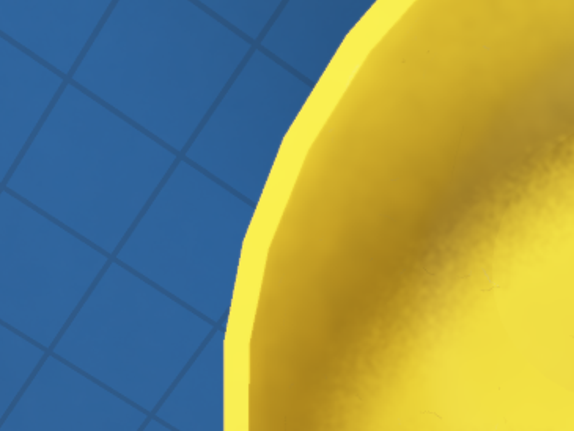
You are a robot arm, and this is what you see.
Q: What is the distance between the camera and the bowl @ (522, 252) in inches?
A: Roughly 5.8in from the viewpoint.
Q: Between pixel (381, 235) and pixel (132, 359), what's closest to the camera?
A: I'd say pixel (381, 235).
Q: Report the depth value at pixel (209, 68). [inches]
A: That's 5.6in.
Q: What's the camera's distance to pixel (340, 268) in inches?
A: About 5.1in from the camera.
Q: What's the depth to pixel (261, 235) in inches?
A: 3.6in.
